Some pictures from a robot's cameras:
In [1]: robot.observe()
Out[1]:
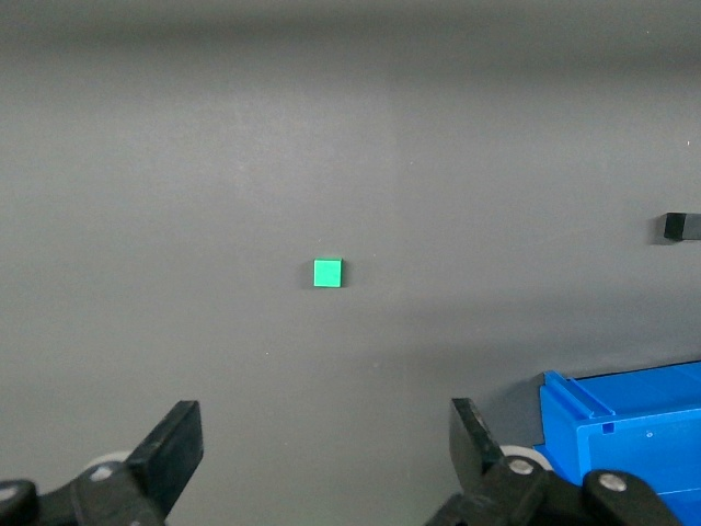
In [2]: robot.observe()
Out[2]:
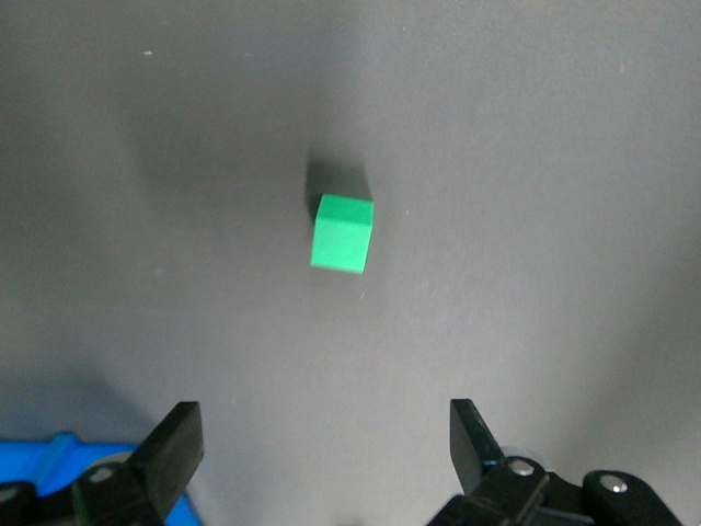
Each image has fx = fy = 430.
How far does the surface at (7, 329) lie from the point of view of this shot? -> About 371 mm
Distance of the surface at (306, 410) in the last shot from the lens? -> About 411 mm
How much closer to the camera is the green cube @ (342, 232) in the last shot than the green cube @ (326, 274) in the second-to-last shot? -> 319 mm
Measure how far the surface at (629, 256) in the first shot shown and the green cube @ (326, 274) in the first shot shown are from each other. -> About 430 mm
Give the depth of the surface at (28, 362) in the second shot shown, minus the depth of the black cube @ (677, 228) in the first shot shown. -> -185 mm
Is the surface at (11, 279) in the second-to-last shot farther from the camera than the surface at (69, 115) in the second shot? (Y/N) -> Y
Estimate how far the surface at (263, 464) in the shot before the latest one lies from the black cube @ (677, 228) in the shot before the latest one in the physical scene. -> About 685 mm
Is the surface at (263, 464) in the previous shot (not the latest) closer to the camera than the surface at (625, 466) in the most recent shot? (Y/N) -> N
